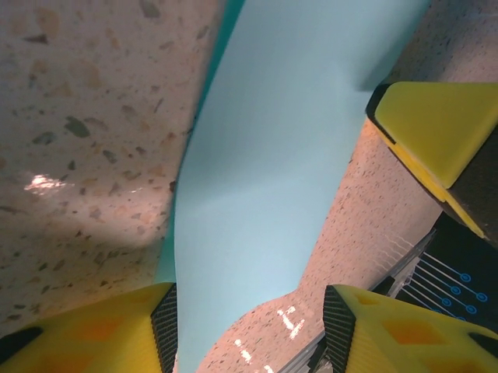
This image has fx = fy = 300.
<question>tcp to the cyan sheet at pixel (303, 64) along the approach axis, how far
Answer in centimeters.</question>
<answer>3.4 cm.</answer>
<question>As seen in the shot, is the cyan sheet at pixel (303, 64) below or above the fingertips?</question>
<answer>Above.</answer>
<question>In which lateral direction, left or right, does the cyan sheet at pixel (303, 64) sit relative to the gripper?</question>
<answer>Right.</answer>
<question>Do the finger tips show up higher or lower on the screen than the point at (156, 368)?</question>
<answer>Higher.</answer>
